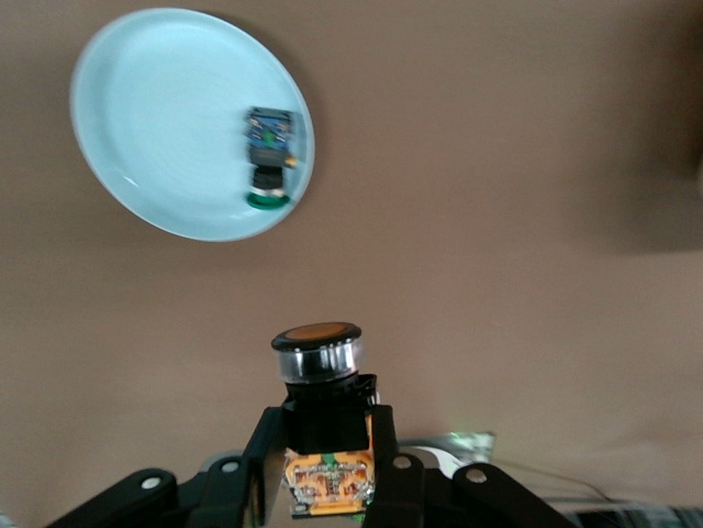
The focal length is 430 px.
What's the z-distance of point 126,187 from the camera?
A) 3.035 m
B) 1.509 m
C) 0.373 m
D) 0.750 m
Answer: C
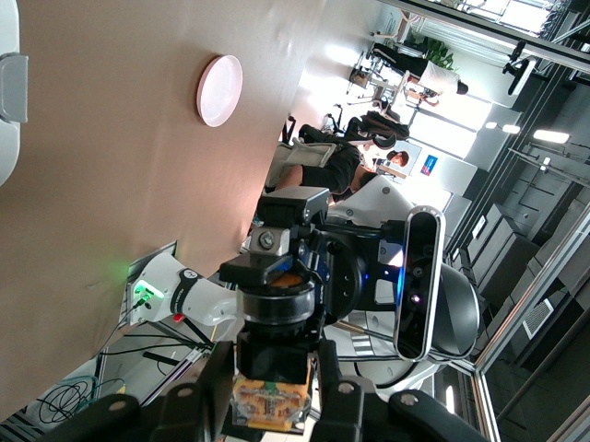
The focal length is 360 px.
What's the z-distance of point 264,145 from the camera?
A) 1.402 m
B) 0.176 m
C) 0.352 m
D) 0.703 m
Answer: A
